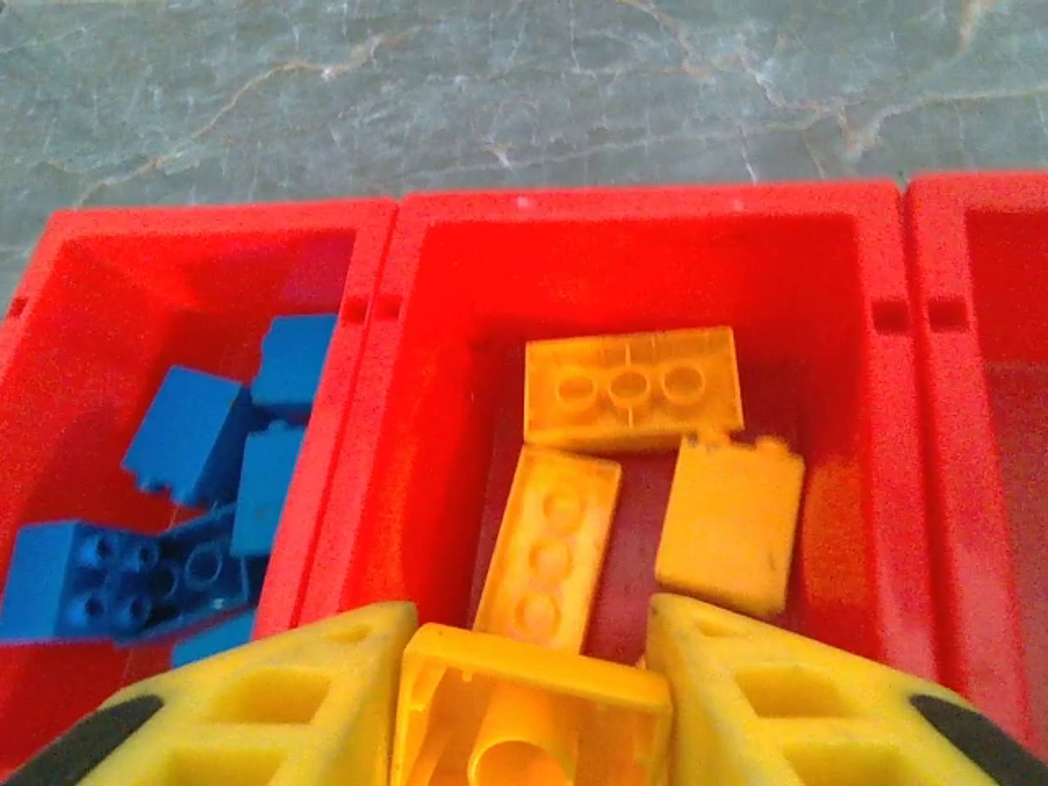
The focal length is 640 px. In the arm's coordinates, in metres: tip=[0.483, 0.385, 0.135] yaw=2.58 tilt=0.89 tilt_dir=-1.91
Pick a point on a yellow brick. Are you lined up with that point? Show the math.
Yellow brick: at (533, 713)
Where the gripper would land, going straight down: (533, 628)
Gap right in the picture ≈ 0.003 m
Gap up in the picture ≈ -0.011 m
Picture right, in the arm's axes = (cos(yaw), sin(yaw)) = (cos(2.58), sin(2.58)) = (-0.846, 0.533)
Picture up, in the arm's axes = (-sin(yaw), cos(yaw)) = (-0.533, -0.846)
Move = gap right × picture right + gap up × picture up = 0.003 × (-0.846, 0.533) + (-0.011) × (-0.533, -0.846) = (0.003, 0.011) m
Goal = tip + move = (0.483, 0.385) + (0.003, 0.011) = (0.486, 0.396) m
Length of the move = √(0.003² + 0.011²) = 0.011 m
Lined up (within 0.02 m)? 0.011 < 0.02, so yes
